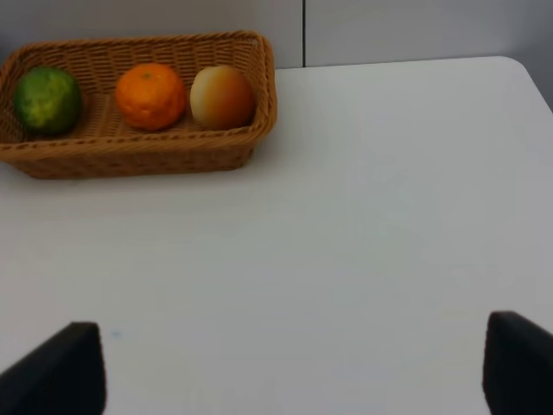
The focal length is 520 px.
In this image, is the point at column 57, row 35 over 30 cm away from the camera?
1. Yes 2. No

1. Yes

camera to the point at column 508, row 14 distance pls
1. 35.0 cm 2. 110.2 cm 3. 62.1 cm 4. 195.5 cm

3. 62.1 cm

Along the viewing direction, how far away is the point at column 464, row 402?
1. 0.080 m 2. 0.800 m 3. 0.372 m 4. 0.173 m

3. 0.372 m

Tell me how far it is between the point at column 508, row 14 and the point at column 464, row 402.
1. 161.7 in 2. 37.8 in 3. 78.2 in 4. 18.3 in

4. 18.3 in

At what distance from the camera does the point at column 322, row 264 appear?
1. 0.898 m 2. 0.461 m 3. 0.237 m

2. 0.461 m

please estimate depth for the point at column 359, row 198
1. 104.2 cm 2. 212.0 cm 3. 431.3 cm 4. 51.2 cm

4. 51.2 cm

